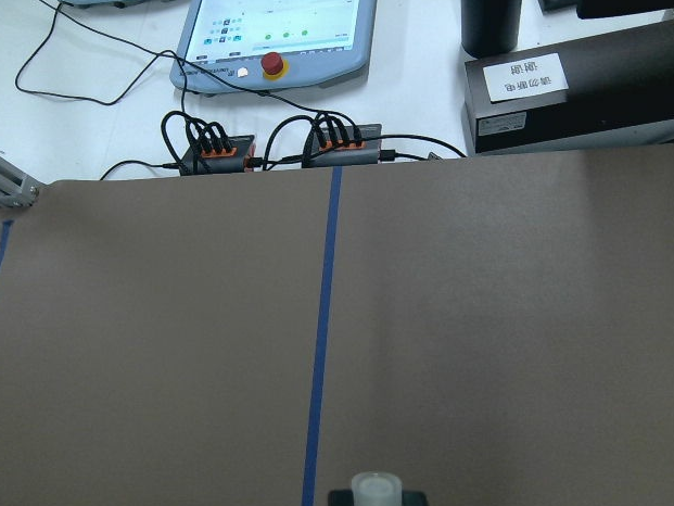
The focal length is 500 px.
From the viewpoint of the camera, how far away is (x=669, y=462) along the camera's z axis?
360mm

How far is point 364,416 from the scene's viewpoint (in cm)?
42.2

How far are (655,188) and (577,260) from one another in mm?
94

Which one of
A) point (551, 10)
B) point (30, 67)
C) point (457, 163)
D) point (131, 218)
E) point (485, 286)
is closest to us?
point (485, 286)

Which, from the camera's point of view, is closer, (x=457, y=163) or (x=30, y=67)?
(x=457, y=163)

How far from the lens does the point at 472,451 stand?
39.3cm

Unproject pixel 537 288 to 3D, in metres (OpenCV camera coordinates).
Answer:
(0.171, 0.030, 0.428)

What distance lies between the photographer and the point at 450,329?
1.417 ft

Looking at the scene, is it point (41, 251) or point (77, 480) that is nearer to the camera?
point (77, 480)

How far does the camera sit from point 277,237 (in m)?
0.51

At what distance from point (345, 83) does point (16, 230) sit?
454mm

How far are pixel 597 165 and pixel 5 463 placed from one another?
626mm

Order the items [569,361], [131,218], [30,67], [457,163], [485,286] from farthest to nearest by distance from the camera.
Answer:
1. [30,67]
2. [131,218]
3. [457,163]
4. [485,286]
5. [569,361]

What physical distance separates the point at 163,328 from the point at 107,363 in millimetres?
65

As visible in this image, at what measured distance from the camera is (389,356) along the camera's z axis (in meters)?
0.43

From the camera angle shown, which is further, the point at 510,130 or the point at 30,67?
the point at 30,67

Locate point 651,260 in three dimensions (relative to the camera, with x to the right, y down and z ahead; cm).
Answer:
(26.1, 0.6, 41.5)

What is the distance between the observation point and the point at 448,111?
636 mm

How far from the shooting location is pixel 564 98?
52.6 cm

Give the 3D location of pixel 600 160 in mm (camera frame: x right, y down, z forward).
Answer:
(240, -85, 457)

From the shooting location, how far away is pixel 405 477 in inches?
15.64

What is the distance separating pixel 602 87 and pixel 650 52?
0.204ft

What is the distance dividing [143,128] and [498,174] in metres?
0.53
